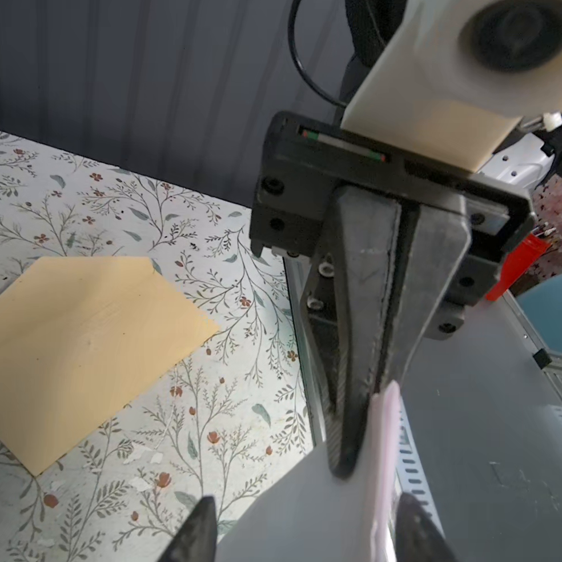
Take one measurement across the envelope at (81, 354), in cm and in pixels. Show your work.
True size: about 15.5 cm
Edge pixels: (13, 282), (128, 404)
Apparent size = sqrt((128 - 13)^2 + (404 - 282)^2) = 168 px
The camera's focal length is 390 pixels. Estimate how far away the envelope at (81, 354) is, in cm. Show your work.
Depth = focal length * true size / apparent size = 390 * 15.5 / 168 = 36.0 cm
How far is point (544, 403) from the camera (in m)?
0.662
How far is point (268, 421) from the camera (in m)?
0.407
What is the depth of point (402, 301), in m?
0.119
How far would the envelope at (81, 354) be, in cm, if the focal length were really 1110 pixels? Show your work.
Depth = focal length * true size / apparent size = 1110 * 15.5 / 168 = 102.4 cm
